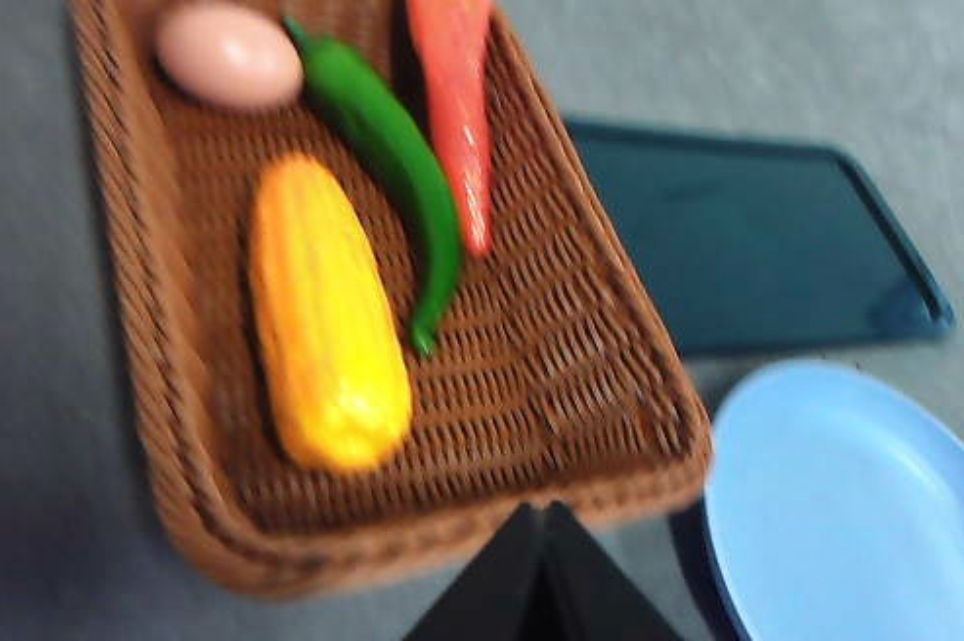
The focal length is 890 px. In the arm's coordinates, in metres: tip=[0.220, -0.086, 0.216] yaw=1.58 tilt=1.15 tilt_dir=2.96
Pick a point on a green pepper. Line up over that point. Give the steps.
Green pepper: at (384, 157)
Spot straight below the gripper: below the image
Offset right in the image ≈ -0.014 m
Offset up in the image ≈ 0.271 m
Image right, in the arm's axes = (cos(yaw), sin(yaw)) = (cos(1.58), sin(1.58)) = (-0.009, 1.000)
Image up, in the arm's axes = (-sin(yaw), cos(yaw)) = (-1.000, -0.009)
Move = offset right * image right + offset up * image up = -0.014 * (-0.009, 1.000) + 0.271 * (-1.000, -0.009) = (-0.271, -0.016) m
Goal = tip + move = (0.220, -0.086) + (-0.271, -0.016) = (-0.051, -0.102) m
Length of the move = sqrt((-0.271)^2 + (-0.016)^2) = 0.271 m
Already lined up (within 0.02 m)? 0.271 >= 0.02, so no
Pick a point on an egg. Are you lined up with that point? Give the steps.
Egg: at (227, 53)
Spot straight below the gripper: below the image
Offset right in the image ≈ -0.089 m
Offset up in the image ≈ 0.287 m
Image right, in the arm's axes = (cos(yaw), sin(yaw)) = (cos(1.58), sin(1.58)) = (-0.009, 1.000)
Image up, in the arm's axes = (-sin(yaw), cos(yaw)) = (-1.000, -0.009)
Move = offset right * image right + offset up * image up = -0.089 * (-0.009, 1.000) + 0.287 * (-1.000, -0.009) = (-0.286, -0.092) m
Goal = tip + move = (0.220, -0.086) + (-0.286, -0.092) = (-0.066, -0.178) m
Length of the move = sqrt((-0.286)^2 + (-0.092)^2) = 0.300 m
Lined up (within 0.02 m)? 0.300 >= 0.02, so no
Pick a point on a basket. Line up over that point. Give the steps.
Basket: at (159, 389)
Spot straight below the gripper: below the image
Offset right in the image ≈ -0.067 m
Offset up in the image ≈ 0.103 m
Image right, in the arm's axes = (cos(yaw), sin(yaw)) = (cos(1.58), sin(1.58)) = (-0.009, 1.000)
Image up, in the arm's axes = (-sin(yaw), cos(yaw)) = (-1.000, -0.009)
Move = offset right * image right + offset up * image up = -0.067 * (-0.009, 1.000) + 0.103 * (-1.000, -0.009) = (-0.102, -0.068) m
Goal = tip + move = (0.220, -0.086) + (-0.102, -0.068) = (0.118, -0.154) m
Length of the move = sqrt((-0.102)^2 + (-0.068)^2) = 0.123 m
Already lined up (within 0.02 m)? 0.123 >= 0.02, so no
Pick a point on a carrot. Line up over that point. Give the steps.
Carrot: at (454, 79)
Spot straight below the gripper: below the image
Offset right in the image ≈ 0.009 m
Offset up in the image ≈ 0.310 m
Image right, in the arm's axes = (cos(yaw), sin(yaw)) = (cos(1.58), sin(1.58)) = (-0.009, 1.000)
Image up, in the arm's axes = (-sin(yaw), cos(yaw)) = (-1.000, -0.009)
Move = offset right * image right + offset up * image up = 0.009 * (-0.009, 1.000) + 0.310 * (-1.000, -0.009) = (-0.310, 0.006) m
Goal = tip + move = (0.220, -0.086) + (-0.310, 0.006) = (-0.090, -0.080) m
Length of the move = sqrt((-0.310)^2 + 0.006^2) = 0.310 m
Already lined up (within 0.02 m)? 0.310 >= 0.02, so no
